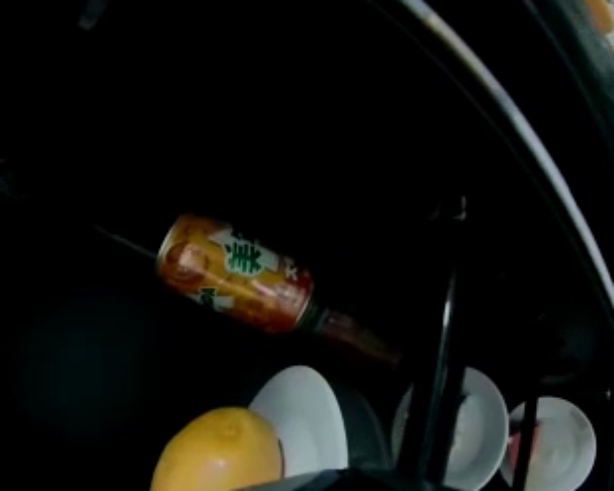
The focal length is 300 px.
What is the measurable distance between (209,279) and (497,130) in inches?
7.22

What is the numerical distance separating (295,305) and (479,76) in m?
0.176

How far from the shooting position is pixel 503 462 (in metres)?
0.297

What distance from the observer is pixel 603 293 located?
0.159 metres

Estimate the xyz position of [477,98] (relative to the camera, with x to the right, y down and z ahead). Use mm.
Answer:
(67, -63, 112)

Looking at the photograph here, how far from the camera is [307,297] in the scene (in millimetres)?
223

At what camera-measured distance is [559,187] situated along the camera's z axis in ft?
0.415

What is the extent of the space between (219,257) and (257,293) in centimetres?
3.6

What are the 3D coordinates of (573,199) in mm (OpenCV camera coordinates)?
(137, -33, 129)

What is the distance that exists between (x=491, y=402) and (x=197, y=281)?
29.2 cm

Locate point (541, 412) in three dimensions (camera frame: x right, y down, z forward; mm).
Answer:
(349, 226, 318)

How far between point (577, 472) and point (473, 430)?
0.208 m

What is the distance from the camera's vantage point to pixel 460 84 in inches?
4.36

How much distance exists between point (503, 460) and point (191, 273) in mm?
463

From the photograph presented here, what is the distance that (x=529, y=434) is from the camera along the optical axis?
19.7 cm

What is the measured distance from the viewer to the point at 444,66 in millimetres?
108

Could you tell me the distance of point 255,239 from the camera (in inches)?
8.86

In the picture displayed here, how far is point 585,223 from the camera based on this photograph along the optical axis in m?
0.135
